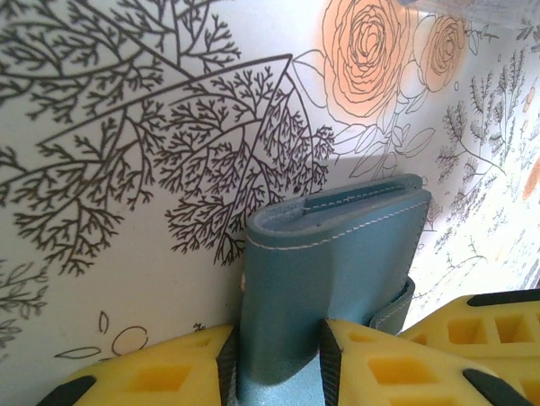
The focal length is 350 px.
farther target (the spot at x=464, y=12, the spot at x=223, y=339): The spot at x=464, y=12
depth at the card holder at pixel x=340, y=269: 8.5 centimeters
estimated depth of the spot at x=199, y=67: 6.2 centimeters
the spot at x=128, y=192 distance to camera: 6.1 centimeters
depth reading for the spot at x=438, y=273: 19.4 centimeters
